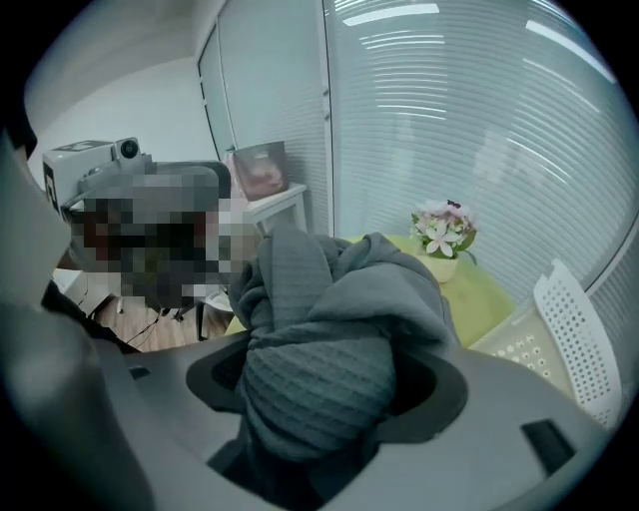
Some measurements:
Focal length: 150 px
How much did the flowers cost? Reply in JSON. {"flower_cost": null, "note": "can't tell from the photo"}
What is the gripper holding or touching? A grey textured cloth
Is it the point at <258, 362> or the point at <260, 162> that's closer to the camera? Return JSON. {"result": "point at <258, 362>"}
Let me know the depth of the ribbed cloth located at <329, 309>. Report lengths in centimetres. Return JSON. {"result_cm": 7.2}
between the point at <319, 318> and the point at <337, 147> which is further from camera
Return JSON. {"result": "point at <337, 147>"}
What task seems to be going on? A gripper seems to be picking up or moving a piece of fabric near a table.
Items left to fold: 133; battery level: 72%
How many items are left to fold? There are 133 items left to fold.
